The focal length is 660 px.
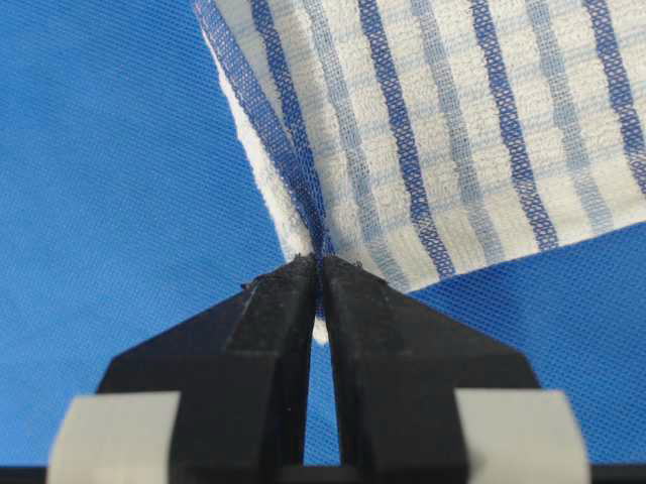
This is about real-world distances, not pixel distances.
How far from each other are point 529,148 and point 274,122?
0.222ft

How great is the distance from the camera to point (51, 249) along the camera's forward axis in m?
0.211

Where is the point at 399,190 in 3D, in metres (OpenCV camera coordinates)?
(0.022, -0.017, 0.176)

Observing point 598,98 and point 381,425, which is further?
point 598,98

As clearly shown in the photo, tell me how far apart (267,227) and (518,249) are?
7.2 centimetres

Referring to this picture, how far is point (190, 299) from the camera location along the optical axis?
0.668ft

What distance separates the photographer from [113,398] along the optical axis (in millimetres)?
75

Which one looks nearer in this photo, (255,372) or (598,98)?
(255,372)

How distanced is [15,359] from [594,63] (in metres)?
0.197

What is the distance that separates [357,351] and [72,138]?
0.483ft

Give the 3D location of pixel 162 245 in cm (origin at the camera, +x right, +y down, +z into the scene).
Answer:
(-4.9, -0.2, 20.3)

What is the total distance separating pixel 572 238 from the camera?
0.171m

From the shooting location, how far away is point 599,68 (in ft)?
0.537

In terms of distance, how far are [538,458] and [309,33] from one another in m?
0.135

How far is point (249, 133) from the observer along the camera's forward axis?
0.182m

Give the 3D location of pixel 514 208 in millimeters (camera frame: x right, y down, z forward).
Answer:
(51, -11, 173)

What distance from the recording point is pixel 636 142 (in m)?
0.164

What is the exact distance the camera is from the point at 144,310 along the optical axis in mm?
207

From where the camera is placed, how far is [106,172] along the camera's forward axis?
0.203 metres

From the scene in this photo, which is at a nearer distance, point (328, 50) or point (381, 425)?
point (381, 425)

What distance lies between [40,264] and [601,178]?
170 millimetres
